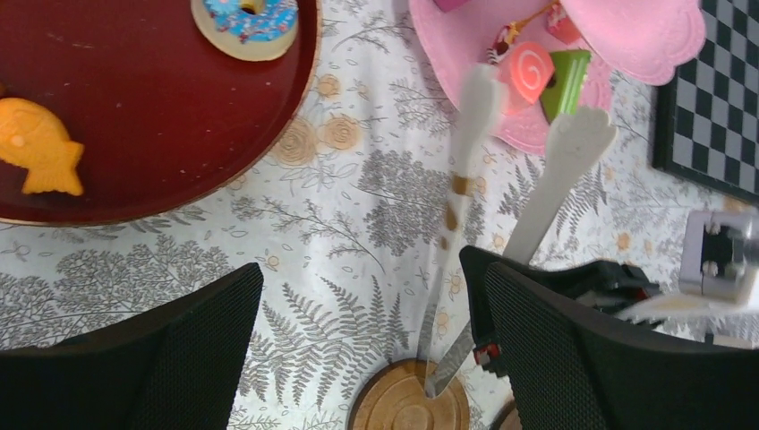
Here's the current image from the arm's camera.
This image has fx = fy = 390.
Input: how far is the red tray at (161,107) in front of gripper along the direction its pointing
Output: About 5.7 in
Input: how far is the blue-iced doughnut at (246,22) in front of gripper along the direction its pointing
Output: About 7.1 in
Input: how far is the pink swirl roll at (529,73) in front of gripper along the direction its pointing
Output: About 9.6 in
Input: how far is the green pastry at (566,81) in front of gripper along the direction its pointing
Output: About 10.0 in
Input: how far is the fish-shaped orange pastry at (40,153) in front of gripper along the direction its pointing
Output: About 3.5 in
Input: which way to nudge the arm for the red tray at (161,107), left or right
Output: Left
